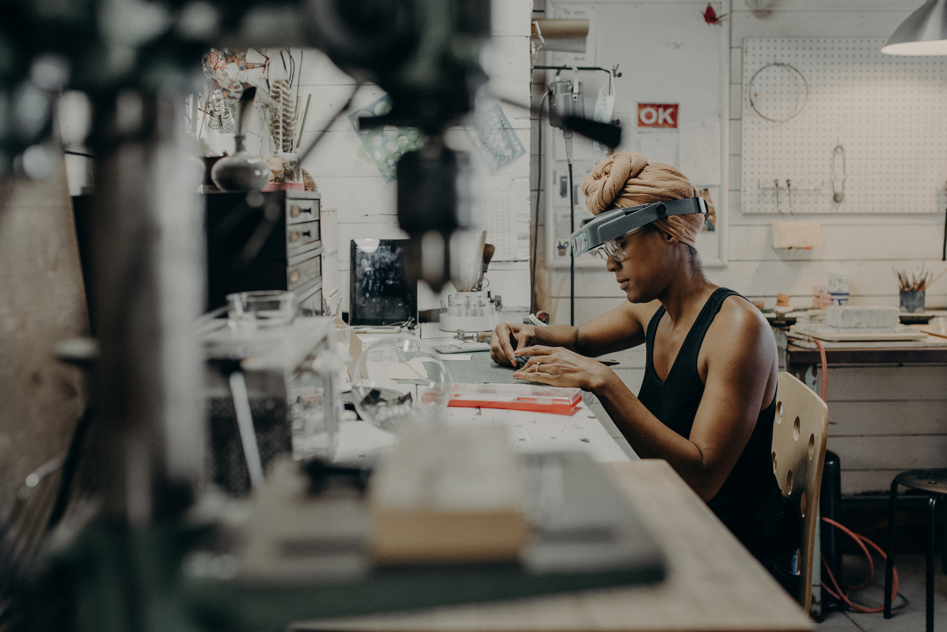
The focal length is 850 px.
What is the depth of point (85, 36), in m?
0.892
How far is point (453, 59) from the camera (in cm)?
93.4
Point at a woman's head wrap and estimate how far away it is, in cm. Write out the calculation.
Position in the image: (642, 190)
Opposite edges: (592, 169), (703, 217)
Span in the image = sqrt((703 - 592)^2 + (217 - 169)^2) = 121 px
Physical span: about 25.3 cm
Distance = focal length * physical span / span in the image = 850 * 25.3 / 121 = 177.7 cm
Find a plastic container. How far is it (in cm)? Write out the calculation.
Position in the image: (517, 397)
Opposite edges: (451, 395), (581, 400)
Span in the image = sqrt((581 - 451)^2 + (400 - 395)^2) = 130 px
Physical span: about 25.9 cm
Distance = focal length * physical span / span in the image = 850 * 25.9 / 130 = 169.3 cm
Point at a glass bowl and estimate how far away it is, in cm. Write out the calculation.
Position in the image: (401, 391)
Opposite edges: (352, 381), (451, 385)
Span in the image = sqrt((451 - 352)^2 + (385 - 381)^2) = 99 px
Physical span: about 16.3 cm
Distance = focal length * physical span / span in the image = 850 * 16.3 / 99 = 139.9 cm
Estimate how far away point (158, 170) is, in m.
0.913
